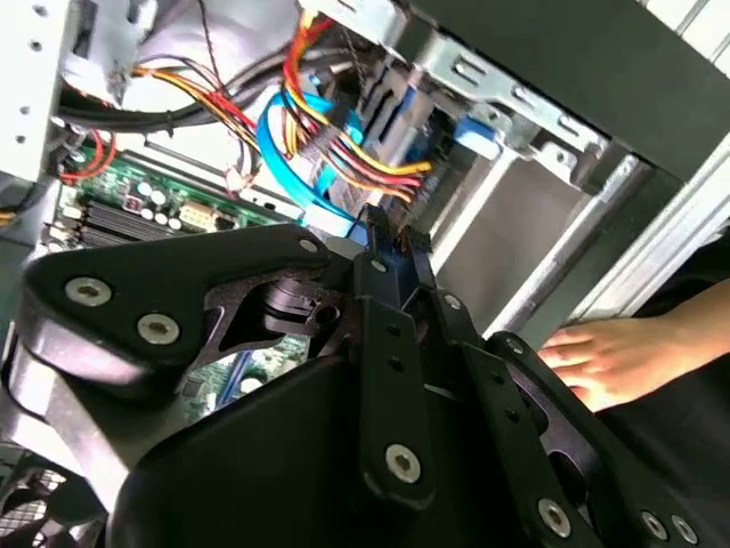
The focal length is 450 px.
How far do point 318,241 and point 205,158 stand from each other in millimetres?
229

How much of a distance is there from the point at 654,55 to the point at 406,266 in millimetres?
112

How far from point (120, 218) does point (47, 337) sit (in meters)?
0.279

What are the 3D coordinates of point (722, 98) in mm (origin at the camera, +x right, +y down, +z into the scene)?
(132, -63, 164)

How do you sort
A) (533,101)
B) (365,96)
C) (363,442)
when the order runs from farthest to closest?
(365,96)
(533,101)
(363,442)

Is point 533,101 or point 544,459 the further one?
point 533,101

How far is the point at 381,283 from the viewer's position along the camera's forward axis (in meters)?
0.116

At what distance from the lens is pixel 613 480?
8.6 centimetres

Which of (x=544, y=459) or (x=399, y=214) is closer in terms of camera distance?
(x=544, y=459)

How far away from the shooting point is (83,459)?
0.065 meters

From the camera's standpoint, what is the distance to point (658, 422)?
19.75 inches

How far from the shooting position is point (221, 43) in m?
0.277

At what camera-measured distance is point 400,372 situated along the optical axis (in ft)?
0.269

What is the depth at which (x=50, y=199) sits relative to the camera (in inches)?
11.89

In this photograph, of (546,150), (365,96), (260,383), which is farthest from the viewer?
(260,383)

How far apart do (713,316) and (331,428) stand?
1.615 ft

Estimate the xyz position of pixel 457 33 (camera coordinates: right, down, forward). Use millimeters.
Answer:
(29, -74, 140)

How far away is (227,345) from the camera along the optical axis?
10.1 cm

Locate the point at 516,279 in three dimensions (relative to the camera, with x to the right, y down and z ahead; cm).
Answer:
(7.9, 0.4, 23.3)

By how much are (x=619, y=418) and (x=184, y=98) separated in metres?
0.553

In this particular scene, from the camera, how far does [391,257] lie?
149mm

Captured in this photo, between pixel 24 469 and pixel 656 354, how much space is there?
1.795ft

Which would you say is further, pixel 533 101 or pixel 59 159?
pixel 59 159
